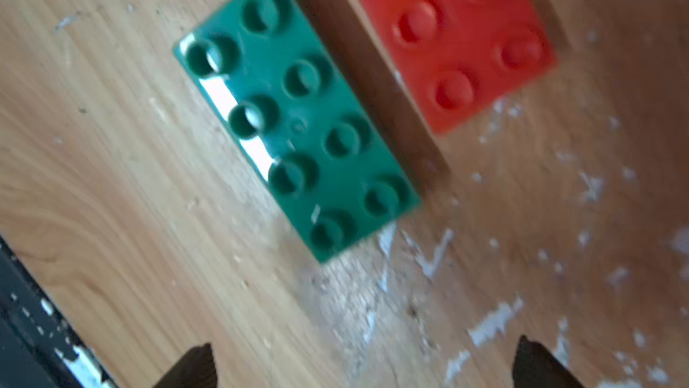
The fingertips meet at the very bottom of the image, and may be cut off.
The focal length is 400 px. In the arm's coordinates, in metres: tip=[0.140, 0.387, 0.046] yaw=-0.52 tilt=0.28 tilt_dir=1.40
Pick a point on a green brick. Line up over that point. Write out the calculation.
Green brick: at (260, 67)
Spot straight below the gripper: (377, 291)
Offset right in the image ≈ -0.027 m
Offset up in the image ≈ 0.066 m
Image right, in the arm's axes = (cos(yaw), sin(yaw)) = (cos(-0.52), sin(-0.52)) = (0.868, -0.497)
Image up, in the arm's axes = (-sin(yaw), cos(yaw)) = (0.497, 0.868)
Move = offset right · image right + offset up · image up = -0.027 · (0.868, -0.497) + 0.066 · (0.497, 0.868) = (0.009, 0.071) m
Goal = tip + move = (0.140, 0.387) + (0.009, 0.071) = (0.149, 0.458) m
Length of the move = √(0.009² + 0.071²) = 0.072 m
Lined up before the move (within 0.02 m)? 0.072 ≥ 0.02, so no
